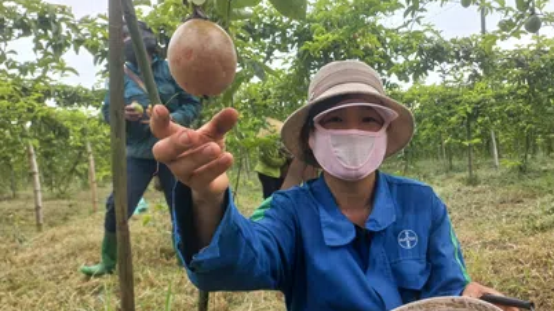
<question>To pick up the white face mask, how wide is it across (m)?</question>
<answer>0.18 metres.</answer>
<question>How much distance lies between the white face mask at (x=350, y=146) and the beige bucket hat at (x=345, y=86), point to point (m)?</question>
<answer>0.15 metres.</answer>
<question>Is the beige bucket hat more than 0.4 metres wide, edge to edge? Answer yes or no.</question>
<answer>No.</answer>
